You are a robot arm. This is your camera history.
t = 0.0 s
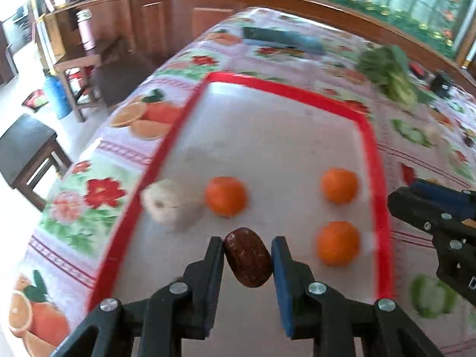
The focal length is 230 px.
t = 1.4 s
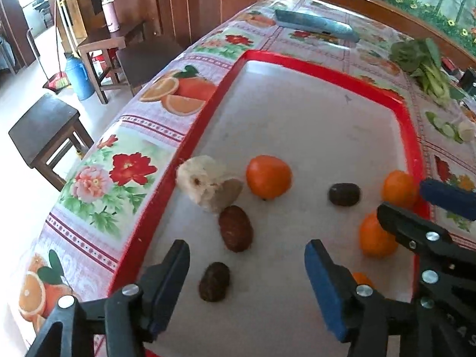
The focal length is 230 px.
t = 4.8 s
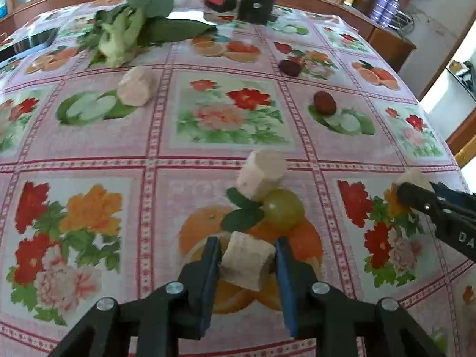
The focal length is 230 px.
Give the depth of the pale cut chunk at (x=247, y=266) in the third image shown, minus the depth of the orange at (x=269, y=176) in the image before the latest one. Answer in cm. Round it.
-5

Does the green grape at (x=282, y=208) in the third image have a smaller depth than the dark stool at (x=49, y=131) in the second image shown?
yes

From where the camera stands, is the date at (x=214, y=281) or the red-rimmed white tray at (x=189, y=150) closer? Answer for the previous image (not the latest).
date

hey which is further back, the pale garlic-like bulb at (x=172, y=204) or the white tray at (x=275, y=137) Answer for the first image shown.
white tray

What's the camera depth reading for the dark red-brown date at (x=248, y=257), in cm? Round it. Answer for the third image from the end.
11

